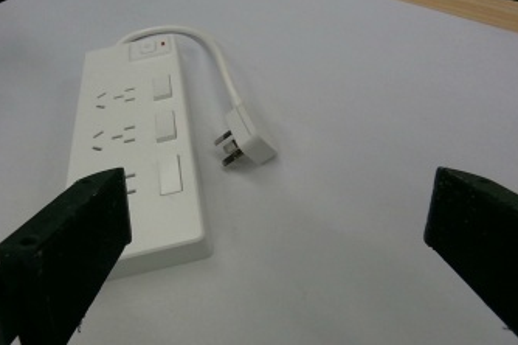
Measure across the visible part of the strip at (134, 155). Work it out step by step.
Physical size ≈ 8.4 cm
Edges: (69, 166), (192, 147)
Size in the image = √((192 − 69)² + (166 − 147)²) = 124 px
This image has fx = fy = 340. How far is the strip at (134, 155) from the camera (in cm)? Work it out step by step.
Distance = focal length × physical size ÷ size in the image = 340 × 8.4 ÷ 124 = 23.0 cm
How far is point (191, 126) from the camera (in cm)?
24.9
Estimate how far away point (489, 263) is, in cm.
7.7
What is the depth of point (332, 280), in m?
0.19
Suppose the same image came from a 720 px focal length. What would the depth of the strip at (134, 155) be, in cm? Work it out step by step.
Distance = focal length × physical size ÷ size in the image = 720 × 8.4 ÷ 124 = 48.8 cm
